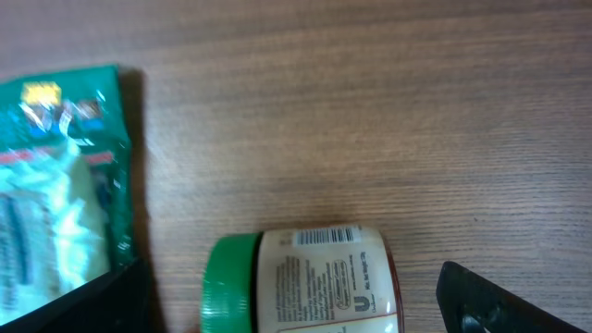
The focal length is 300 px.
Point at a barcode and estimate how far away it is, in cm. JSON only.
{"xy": [338, 235], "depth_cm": 14.0}
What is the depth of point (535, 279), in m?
0.17
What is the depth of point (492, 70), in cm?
17.8
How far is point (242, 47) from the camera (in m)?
0.19
